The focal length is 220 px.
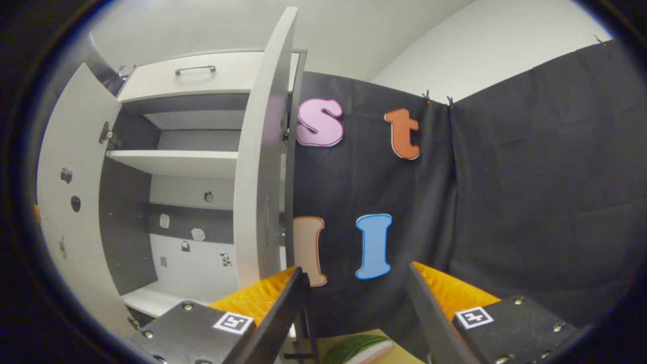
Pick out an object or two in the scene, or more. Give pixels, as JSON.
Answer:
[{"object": "toy watermelon slice", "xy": [359, 353]}]

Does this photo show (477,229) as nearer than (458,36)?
Yes

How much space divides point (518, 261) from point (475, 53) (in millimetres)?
1340

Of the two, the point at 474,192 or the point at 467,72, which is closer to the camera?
the point at 474,192

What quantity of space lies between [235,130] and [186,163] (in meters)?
0.276

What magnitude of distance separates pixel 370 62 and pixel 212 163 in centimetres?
216.9

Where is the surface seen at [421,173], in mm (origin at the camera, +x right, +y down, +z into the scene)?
(417, -43, 839)

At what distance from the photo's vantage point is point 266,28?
1.294m

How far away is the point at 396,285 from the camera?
779mm

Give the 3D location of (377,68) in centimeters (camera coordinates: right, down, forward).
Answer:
(56.5, -143.8, 200.6)

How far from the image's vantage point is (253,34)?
4.475ft

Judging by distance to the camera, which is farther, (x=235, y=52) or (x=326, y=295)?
(x=326, y=295)

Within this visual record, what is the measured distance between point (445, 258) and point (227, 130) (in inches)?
41.42

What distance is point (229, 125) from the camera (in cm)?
59.6

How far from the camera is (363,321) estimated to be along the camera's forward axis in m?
0.764

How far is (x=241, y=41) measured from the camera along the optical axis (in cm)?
144.0

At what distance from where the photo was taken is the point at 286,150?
384 mm

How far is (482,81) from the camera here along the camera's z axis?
0.828 meters
